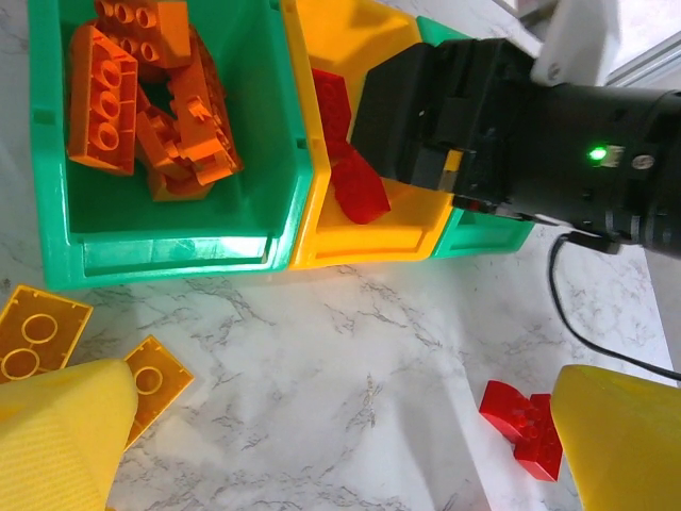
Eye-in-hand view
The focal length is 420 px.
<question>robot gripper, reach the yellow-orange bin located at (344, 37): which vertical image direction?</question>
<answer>Up.</answer>
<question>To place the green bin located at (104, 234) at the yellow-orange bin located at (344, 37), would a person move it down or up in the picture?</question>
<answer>Up.</answer>
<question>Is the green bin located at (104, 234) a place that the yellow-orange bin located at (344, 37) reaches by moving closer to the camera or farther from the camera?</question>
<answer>Closer.</answer>
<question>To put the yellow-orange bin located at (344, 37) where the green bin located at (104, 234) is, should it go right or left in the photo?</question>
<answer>Left.</answer>
